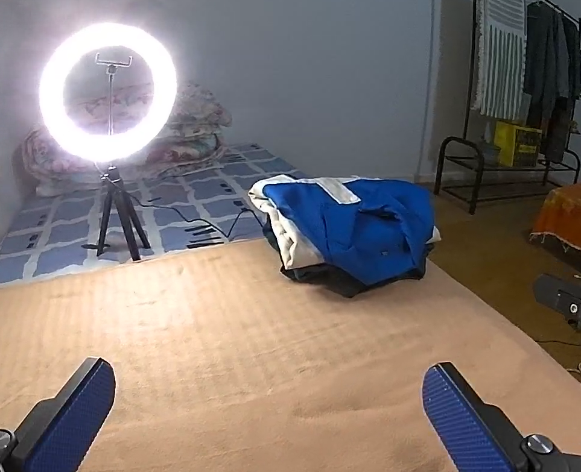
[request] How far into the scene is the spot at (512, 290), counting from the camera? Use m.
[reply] Approx. 1.32 metres
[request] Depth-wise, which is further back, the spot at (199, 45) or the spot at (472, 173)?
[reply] The spot at (472, 173)
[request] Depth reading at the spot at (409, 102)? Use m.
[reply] Approx. 2.38 metres
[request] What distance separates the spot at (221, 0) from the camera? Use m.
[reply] Approx. 1.48 metres
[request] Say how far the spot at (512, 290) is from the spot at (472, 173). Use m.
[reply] Approx. 1.50 metres
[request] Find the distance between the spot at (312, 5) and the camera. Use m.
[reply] Approx. 1.74 metres
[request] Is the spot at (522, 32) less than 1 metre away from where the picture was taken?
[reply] Nope
